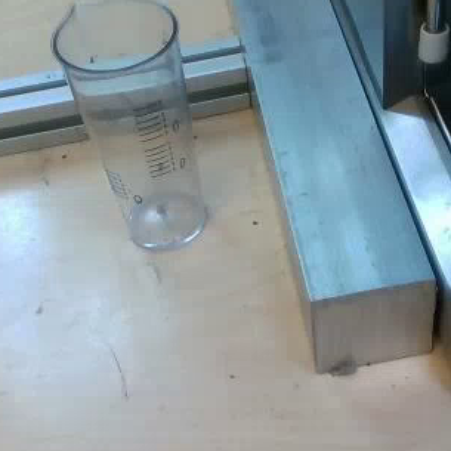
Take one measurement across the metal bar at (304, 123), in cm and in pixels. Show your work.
True span ~ 5.2 cm
Endpoints: (263, 133), (369, 108)
Span in pixels = sqrt((369 - 263)**2 + (133 - 108)**2) = 109 px
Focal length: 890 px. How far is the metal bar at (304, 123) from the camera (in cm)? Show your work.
Distance from the camera = focal length * true span / span in pixels = 890 * 5.2 / 109 = 42.5 cm
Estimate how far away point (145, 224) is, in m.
0.434
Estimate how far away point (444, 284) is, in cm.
35.2
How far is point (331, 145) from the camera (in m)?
0.409
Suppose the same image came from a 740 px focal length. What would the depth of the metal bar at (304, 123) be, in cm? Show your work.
Distance from the camera = focal length * true span / span in pixels = 740 * 5.2 / 109 = 35.3 cm
